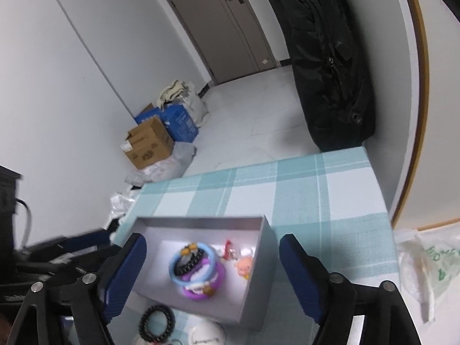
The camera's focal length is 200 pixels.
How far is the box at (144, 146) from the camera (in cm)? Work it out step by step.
Actual size ≈ 29.3 cm
Opposite edges: (127, 157), (167, 132)
Size in the image = √((167 - 127)² + (157 - 132)²) = 47 px
Depth = focal length · actual size / size in the image = 200 · 29.3 / 47 = 124.7 cm
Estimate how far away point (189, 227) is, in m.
0.24
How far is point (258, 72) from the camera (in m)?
2.15
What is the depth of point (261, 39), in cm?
183.2
